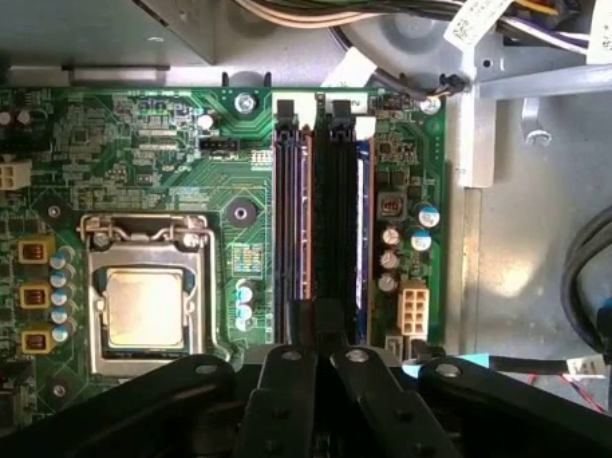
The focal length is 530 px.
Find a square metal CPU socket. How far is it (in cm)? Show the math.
Position in the image: (143, 297)
Edge pixels: (144, 268), (144, 347)
Apparent span = 347 - 268 = 79 px
Physical span ≈ 3.2 cm
Distance from the camera = focal length * physical span / apparent span = 530 * 3.2 / 79 = 21.5 cm
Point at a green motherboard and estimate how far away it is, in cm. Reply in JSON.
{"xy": [19, 184], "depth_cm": 20.3}
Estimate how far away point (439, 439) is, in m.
0.080
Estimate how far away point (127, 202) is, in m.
0.212
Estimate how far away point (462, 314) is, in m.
0.229
